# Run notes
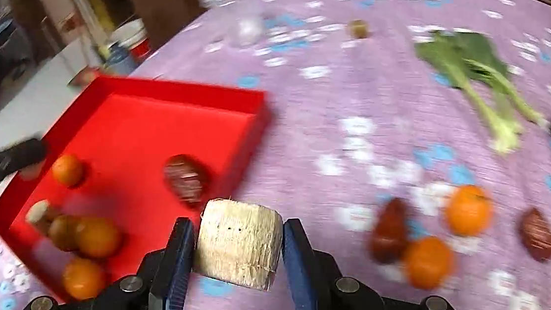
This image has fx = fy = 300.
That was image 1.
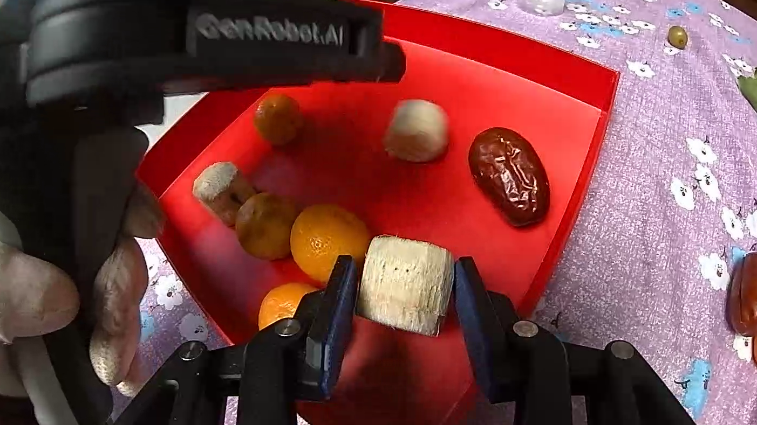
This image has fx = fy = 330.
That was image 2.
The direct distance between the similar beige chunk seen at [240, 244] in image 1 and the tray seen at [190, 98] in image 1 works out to 23.3 centimeters.
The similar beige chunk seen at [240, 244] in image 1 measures 3.2 centimeters across.
